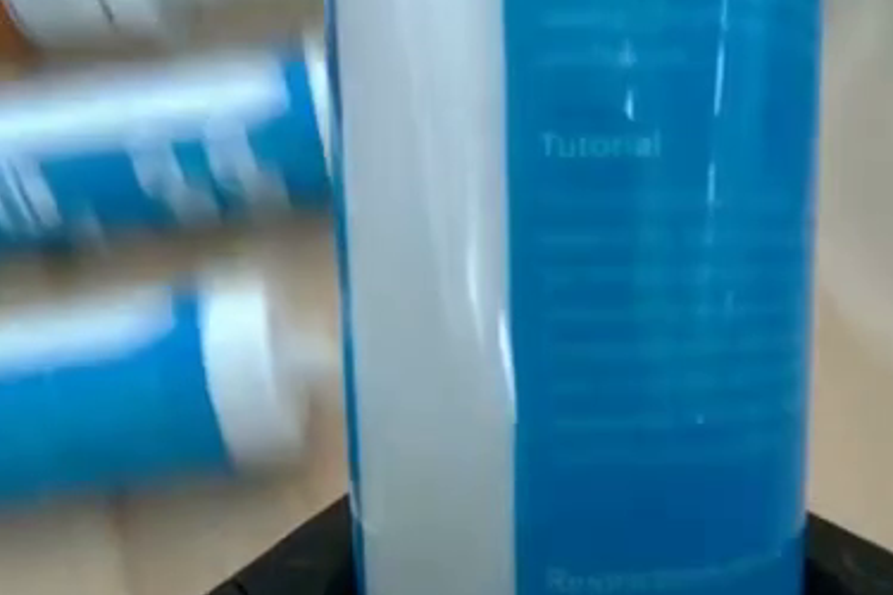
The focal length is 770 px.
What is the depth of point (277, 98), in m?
0.247
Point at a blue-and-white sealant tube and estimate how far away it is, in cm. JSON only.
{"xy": [579, 82], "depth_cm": 5.9}
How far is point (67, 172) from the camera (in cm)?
24.2
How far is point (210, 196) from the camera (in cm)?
25.5
